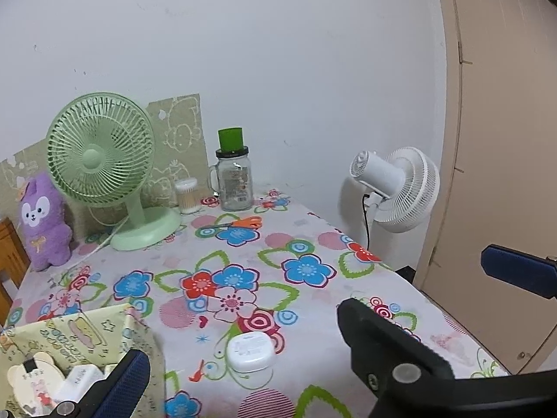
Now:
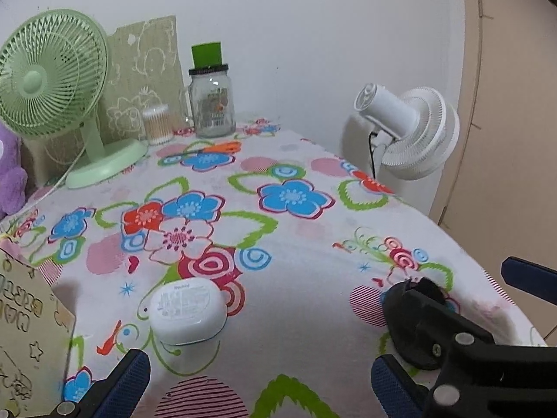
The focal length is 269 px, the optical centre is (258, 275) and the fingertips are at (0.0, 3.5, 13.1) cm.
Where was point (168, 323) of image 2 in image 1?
[243, 360]
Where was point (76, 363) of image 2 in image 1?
[173, 389]
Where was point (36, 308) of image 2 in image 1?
[150, 353]
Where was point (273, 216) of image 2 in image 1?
[295, 286]
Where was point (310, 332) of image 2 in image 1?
[326, 360]
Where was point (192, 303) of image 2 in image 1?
[257, 347]
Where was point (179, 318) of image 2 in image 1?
[250, 356]
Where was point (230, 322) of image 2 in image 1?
[278, 357]
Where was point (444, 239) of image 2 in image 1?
[414, 293]
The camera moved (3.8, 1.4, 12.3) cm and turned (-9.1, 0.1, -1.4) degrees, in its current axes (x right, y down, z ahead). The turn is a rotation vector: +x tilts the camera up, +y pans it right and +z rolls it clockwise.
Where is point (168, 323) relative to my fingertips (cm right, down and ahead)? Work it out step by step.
Match in image 1: (243, 360)
Lens distortion: small
With the camera's turn undone = (243, 360) rotated by (9.1, -0.1, 1.4) degrees = (242, 315)
Parallax in x = 242 - 168 = 74 px
Pixels from centre = 242 - 258 = -16 px
Depth = (focal length × move right - pixels from centre × move ahead) / parallax = (269 × 3.8 - (-16) × 12.3) / 74 = (1022.2 - (-196.8)) / 74 = 1219 / 74 = 16.5 cm
Right of the camera ≈ -5.8 cm
Down from the camera ≈ 3.1 cm
From the fingertips = (right, down, depth) - fingertips = (-5.8, 3.1, 16.5) - (0.0, 3.5, 13.1) = (-5.8, -0.4, 3.4) cm
Between the fingers? no
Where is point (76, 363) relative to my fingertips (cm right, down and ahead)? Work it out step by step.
Match in image 1: (173, 389)
Lens distortion: too large to triangulate
Estimated depth ≈ 15.8 cm
Right of the camera ≈ -13.5 cm
Down from the camera ≈ 6.5 cm
From the fingertips = (right, down, depth) - fingertips = (-13.5, 6.5, 15.8) - (0.0, 3.5, 13.1) = (-13.5, 3.0, 2.7) cm
Between the fingers? no
